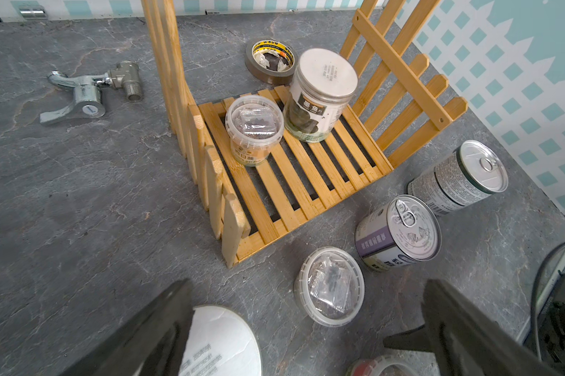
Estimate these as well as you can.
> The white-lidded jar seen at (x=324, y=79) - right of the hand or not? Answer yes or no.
Yes
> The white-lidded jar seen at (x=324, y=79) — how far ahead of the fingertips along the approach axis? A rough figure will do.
Close to 25 centimetres.
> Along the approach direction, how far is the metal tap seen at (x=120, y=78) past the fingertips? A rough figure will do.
About 28 centimetres.
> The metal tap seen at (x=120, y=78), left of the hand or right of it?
It's left for the metal tap seen at (x=120, y=78).
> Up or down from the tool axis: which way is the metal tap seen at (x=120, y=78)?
Go up.
